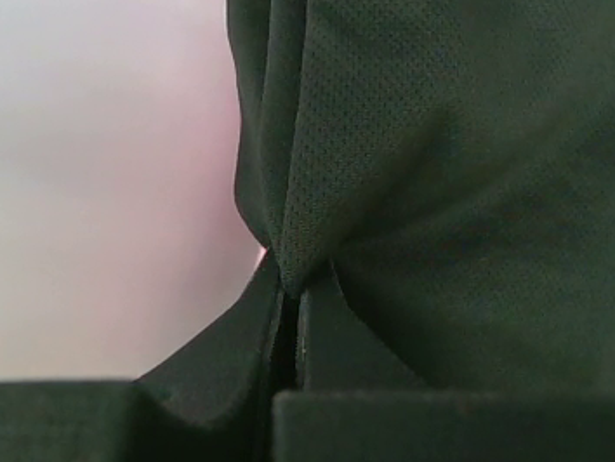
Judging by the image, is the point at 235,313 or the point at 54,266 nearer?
the point at 235,313

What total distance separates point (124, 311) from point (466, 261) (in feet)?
0.62

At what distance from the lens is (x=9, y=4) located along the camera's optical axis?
0.21m

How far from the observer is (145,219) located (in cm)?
29.8

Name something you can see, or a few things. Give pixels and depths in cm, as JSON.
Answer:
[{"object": "black cloth", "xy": [462, 153], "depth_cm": 15.4}]

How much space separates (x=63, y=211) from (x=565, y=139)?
7.07 inches

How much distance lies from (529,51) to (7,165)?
0.17 metres

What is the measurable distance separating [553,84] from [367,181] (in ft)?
0.27

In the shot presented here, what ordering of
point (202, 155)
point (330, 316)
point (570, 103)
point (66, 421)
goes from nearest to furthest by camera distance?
point (66, 421) < point (330, 316) < point (570, 103) < point (202, 155)

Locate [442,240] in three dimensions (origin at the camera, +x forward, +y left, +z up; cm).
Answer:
(16.0, -3.2, -0.2)

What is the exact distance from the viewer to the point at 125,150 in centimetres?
27.5

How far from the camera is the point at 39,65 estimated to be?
0.743ft

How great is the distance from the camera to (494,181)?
167 mm

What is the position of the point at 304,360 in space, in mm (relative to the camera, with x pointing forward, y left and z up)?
(88, 0, -16)

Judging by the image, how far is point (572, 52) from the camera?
0.592 ft

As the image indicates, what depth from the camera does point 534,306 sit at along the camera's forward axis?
0.573 ft

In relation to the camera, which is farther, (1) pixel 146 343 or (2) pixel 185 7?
(1) pixel 146 343

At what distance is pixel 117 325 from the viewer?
1.003 feet
